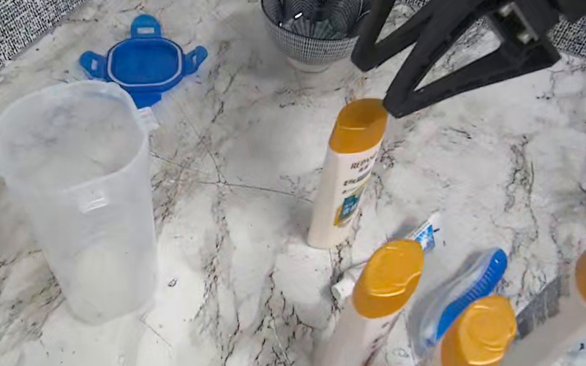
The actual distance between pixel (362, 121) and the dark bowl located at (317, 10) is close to 27.3cm.
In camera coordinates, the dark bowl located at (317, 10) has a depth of 54.1cm.
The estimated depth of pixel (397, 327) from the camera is 35.1cm.
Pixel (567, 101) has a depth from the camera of 54.2cm.
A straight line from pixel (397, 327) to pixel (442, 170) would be 15.6cm long.
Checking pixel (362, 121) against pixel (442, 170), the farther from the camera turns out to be pixel (442, 170).
